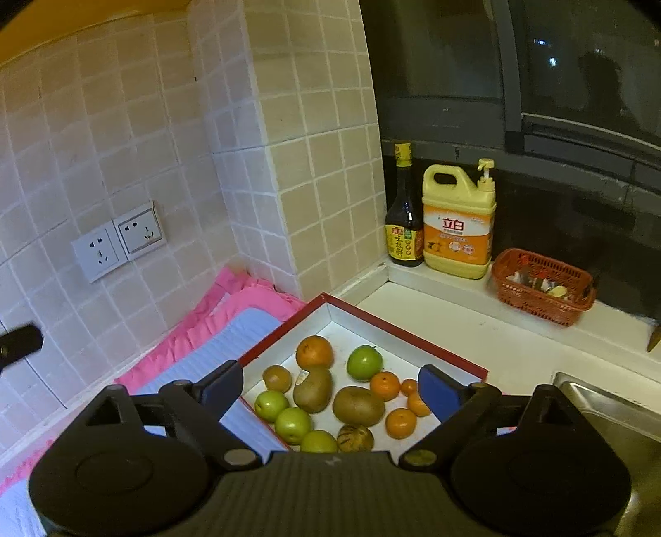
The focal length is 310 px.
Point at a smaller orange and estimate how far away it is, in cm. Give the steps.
Position in the image: (384, 383)
Edge pixels: (373, 375), (398, 394)
Size in pixels = sqrt((398 - 373)**2 + (394 - 375)**2) = 31 px
Actual size ~ 4.3 cm
Distance from the camera = focal length * actual size / size in pixels = 310 * 4.3 / 31 = 43.0 cm
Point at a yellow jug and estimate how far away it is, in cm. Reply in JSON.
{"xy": [460, 211], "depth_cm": 53.6}
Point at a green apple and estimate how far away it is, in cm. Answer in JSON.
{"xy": [294, 422], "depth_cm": 36.9}
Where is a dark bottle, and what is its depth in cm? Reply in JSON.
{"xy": [405, 241], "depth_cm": 64.5}
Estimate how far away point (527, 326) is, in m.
0.511
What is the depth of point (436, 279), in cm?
63.2
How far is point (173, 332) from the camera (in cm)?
57.8
